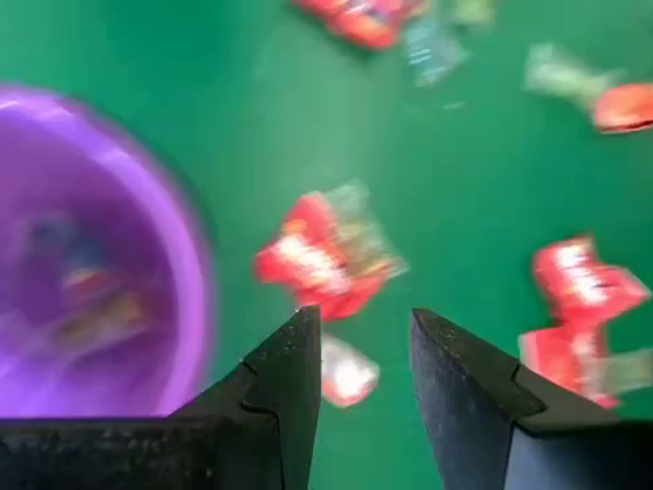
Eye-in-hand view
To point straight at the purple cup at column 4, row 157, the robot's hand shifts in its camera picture up.
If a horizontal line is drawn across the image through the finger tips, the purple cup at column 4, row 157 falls above it.
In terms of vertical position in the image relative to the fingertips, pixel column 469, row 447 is further down.
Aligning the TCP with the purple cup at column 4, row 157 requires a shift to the left.
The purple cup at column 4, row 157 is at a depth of 19 cm.
